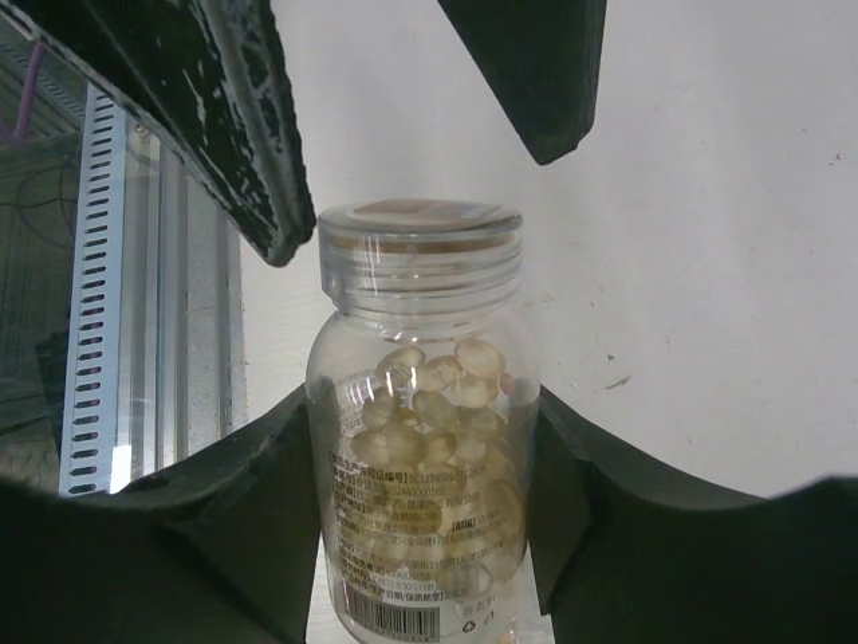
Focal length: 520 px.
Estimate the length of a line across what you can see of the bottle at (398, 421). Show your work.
Physical span ≈ 4.6 cm
Edges: (311, 421), (534, 421)
Span in pixels = 534 - 311 = 223 px
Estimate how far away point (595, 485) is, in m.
0.08
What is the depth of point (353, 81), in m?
0.40
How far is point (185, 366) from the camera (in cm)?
34.8
